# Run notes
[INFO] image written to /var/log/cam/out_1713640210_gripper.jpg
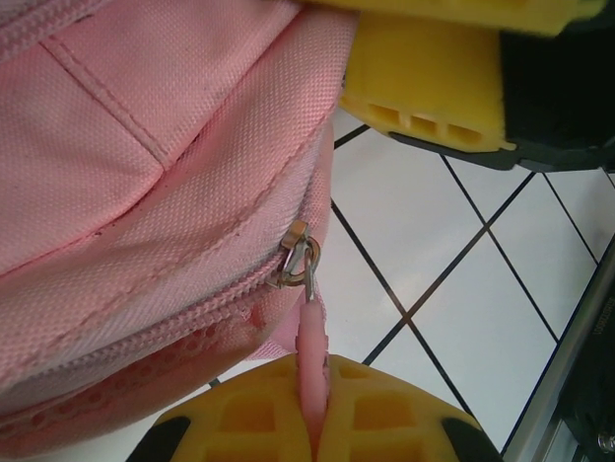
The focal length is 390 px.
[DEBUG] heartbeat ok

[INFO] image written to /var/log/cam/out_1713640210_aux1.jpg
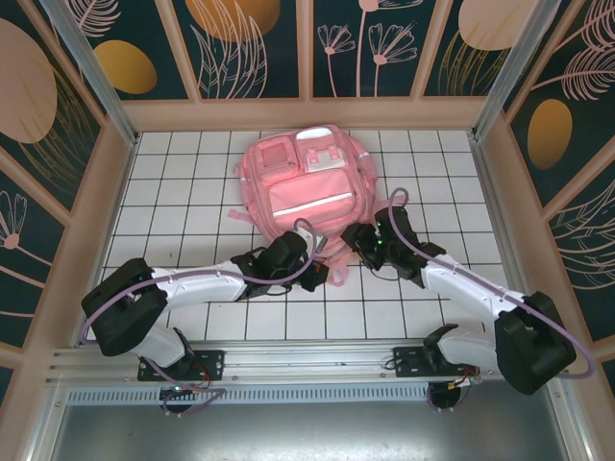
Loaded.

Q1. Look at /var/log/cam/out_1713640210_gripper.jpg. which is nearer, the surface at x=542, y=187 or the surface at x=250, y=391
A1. The surface at x=250, y=391.

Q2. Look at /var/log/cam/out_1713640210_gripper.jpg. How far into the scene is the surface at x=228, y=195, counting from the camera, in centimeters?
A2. 7.3 centimetres.

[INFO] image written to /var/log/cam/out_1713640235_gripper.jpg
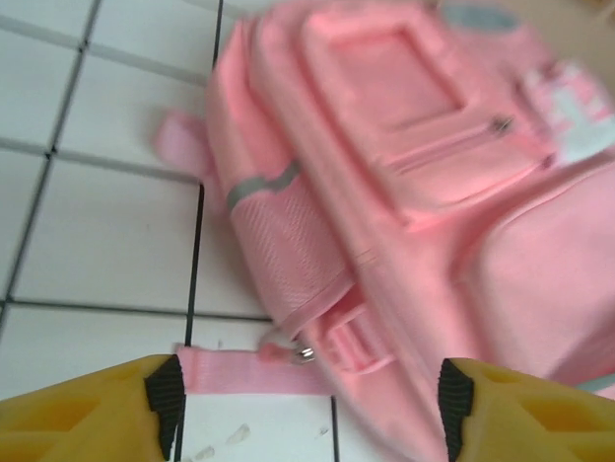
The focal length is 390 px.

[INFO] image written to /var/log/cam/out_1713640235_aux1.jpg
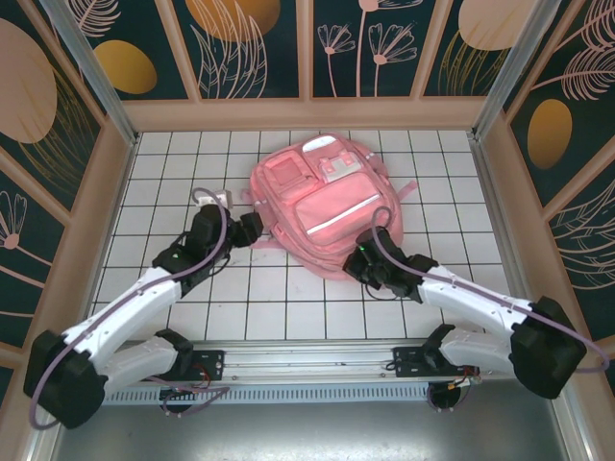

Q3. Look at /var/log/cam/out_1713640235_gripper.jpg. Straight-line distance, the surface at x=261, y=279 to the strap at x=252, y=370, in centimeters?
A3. 6.4 centimetres.

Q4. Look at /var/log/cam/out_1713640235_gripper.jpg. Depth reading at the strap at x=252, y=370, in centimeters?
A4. 24.9 centimetres.

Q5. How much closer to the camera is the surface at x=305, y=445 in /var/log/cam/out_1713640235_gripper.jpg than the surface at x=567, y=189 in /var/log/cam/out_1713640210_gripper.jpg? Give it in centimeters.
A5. 9.1 centimetres.

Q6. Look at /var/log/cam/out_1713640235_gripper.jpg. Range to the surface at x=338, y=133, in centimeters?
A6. 22.5 centimetres.

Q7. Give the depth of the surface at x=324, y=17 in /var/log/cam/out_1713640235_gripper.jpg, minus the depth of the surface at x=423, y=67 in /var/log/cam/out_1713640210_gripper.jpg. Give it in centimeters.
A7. 14.9 centimetres.

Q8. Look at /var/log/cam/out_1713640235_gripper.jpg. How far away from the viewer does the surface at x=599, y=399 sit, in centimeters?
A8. 7.0 centimetres.

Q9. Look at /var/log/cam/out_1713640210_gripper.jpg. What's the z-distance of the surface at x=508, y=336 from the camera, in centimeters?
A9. 25.1 centimetres.

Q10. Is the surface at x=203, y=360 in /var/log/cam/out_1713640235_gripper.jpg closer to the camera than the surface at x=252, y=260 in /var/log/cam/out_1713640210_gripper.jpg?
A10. Nope.

